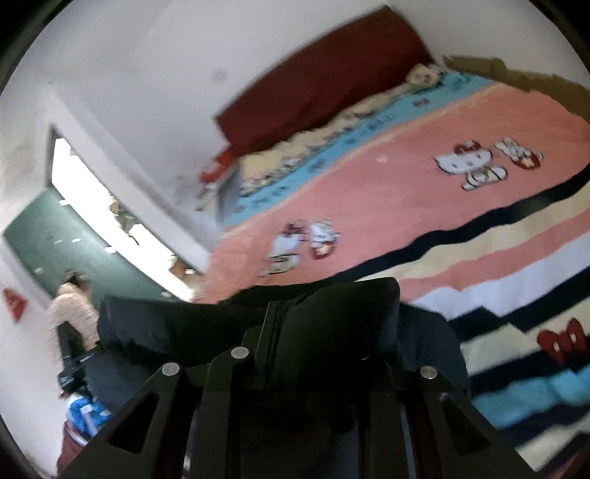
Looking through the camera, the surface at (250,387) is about 0.07 m away.
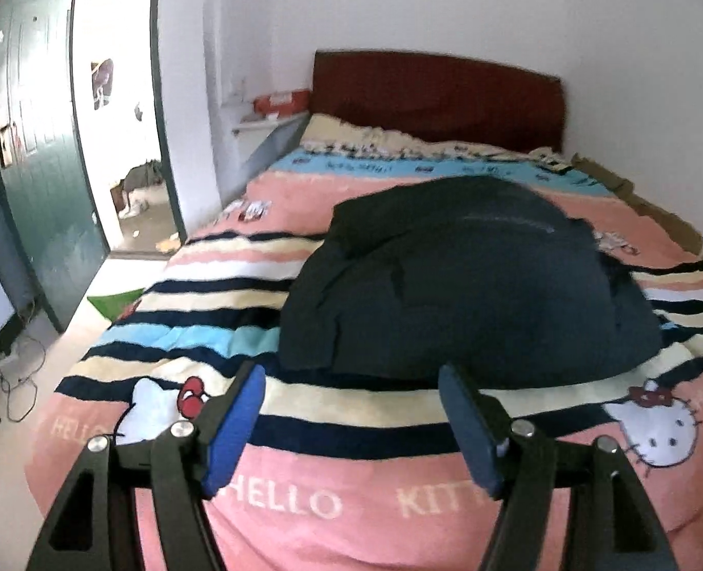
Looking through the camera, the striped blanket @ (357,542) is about 0.19 m away.
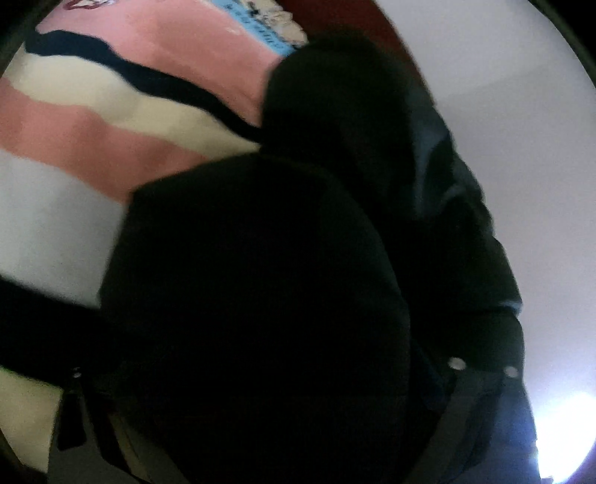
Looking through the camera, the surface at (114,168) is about 0.08 m away.
